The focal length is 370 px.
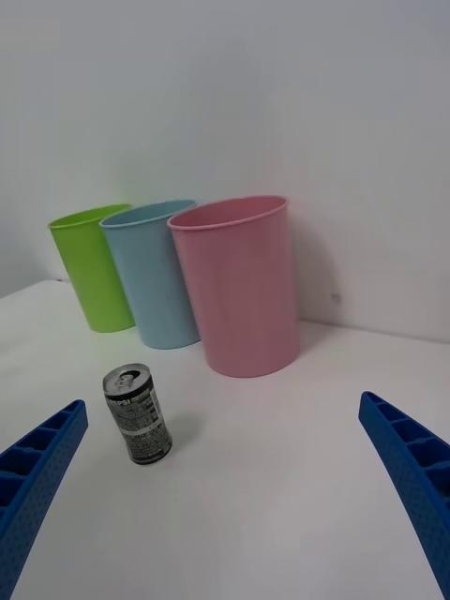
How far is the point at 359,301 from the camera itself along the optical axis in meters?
0.564

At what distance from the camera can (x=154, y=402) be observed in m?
0.390

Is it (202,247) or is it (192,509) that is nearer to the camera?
(192,509)

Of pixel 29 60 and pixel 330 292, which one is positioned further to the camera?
pixel 29 60

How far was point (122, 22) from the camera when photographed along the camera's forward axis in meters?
0.584

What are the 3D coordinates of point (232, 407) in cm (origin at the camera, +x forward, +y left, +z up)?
(47.2, -1.4, -13.4)

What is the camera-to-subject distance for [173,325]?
61.6 cm

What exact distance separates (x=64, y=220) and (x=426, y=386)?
2.291 ft

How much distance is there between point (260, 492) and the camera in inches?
13.92

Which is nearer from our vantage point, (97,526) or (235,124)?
(97,526)

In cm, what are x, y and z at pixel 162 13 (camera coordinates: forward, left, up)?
(53.7, 8.6, 42.8)

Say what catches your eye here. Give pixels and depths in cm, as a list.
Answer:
- pink bin (244, 286): 46.2 cm
- can (139, 413): 38.0 cm

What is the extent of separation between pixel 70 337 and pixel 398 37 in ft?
2.319

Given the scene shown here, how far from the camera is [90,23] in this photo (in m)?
0.623

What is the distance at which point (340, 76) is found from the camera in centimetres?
44.1

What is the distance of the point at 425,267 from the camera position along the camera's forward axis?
0.485 metres

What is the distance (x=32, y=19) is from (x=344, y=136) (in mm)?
665

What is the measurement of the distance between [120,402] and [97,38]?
625 millimetres
